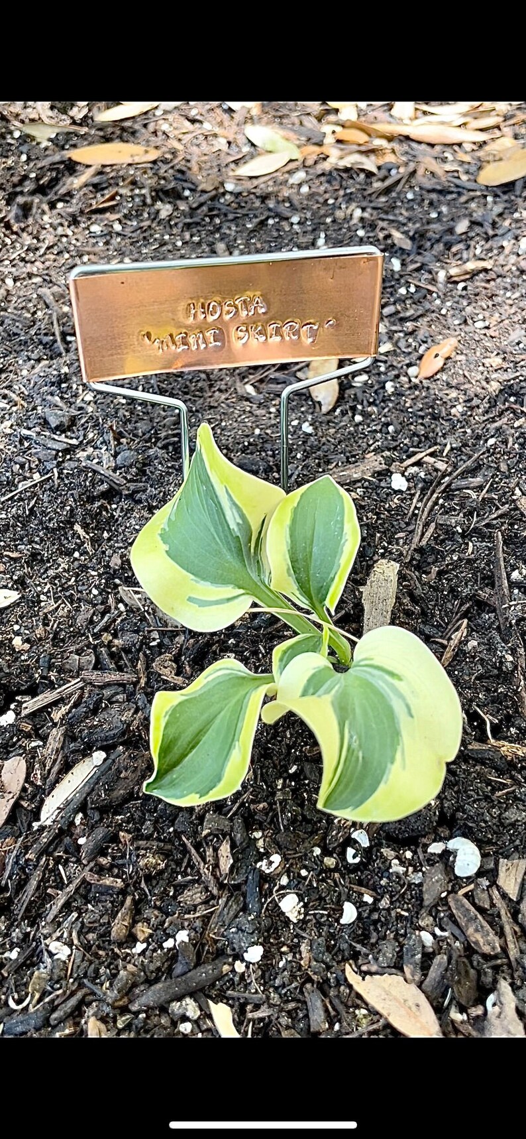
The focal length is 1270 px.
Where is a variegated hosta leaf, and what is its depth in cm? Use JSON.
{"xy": [207, 542], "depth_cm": 33.7}
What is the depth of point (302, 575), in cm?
33.4
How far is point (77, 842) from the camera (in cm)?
34.3
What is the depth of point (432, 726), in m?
0.296
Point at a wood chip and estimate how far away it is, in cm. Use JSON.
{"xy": [181, 985], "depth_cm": 31.7}
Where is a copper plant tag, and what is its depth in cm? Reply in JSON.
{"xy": [226, 312], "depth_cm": 35.7}
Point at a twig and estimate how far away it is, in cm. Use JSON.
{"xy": [434, 498], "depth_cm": 42.5}
